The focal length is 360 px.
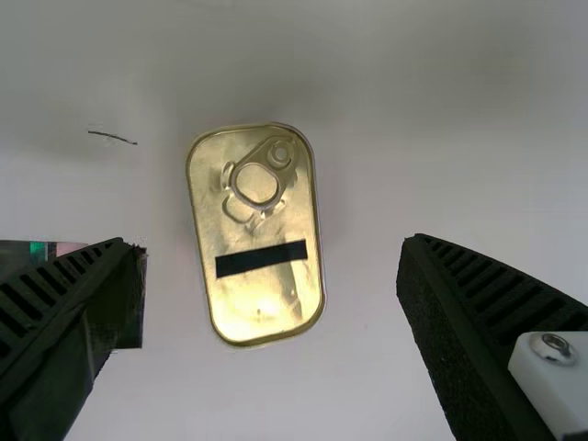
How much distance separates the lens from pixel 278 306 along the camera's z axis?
0.15 m

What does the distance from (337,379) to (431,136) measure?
0.16m

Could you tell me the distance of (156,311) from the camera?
0.19 m

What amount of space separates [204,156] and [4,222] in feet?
0.36

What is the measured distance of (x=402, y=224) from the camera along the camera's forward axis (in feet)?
0.71

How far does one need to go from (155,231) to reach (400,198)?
0.455 ft

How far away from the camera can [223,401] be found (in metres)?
0.21

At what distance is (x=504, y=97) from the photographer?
0.22 m

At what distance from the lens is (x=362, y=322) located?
8.84 inches

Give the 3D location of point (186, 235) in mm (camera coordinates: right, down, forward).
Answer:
(-57, 11, 188)

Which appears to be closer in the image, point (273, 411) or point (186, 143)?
point (186, 143)

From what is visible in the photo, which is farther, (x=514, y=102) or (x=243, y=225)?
(x=514, y=102)

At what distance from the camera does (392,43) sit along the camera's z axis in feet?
0.64

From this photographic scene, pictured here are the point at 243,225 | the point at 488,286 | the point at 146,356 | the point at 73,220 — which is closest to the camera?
the point at 488,286

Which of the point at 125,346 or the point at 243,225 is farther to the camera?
the point at 125,346

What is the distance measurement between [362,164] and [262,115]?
0.206ft

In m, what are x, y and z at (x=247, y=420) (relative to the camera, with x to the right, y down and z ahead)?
(-0.028, 0.126, 0.218)

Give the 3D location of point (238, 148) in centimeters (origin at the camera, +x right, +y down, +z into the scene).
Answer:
(-2.1, -2.5, 13.5)

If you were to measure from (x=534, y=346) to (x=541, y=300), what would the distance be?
20 mm

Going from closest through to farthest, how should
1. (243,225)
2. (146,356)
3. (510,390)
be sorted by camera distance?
(510,390) < (243,225) < (146,356)

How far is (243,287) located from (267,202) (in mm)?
36

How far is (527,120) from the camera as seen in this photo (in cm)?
22.4

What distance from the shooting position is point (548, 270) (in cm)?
25.3
